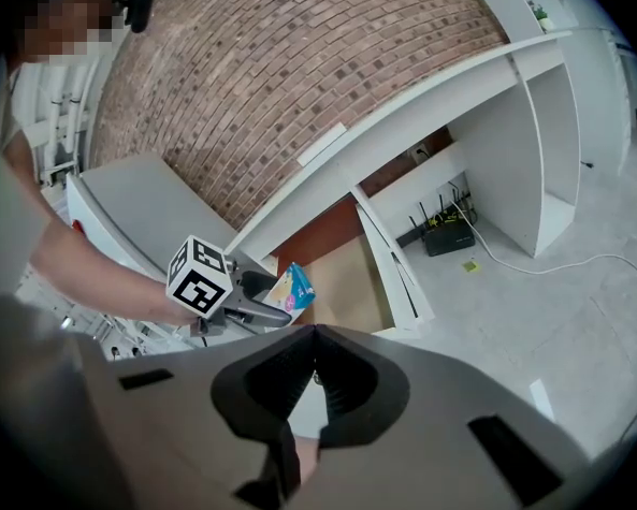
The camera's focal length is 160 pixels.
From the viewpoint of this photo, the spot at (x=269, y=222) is 35.8 cm away.
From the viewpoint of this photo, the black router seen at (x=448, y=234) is 71.5 cm away.
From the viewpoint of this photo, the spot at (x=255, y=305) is 23.5 cm away.
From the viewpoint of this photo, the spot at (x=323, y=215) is 38.1 cm away.
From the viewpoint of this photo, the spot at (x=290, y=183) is 25.1 cm away.
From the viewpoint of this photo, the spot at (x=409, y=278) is 44.1 cm away.
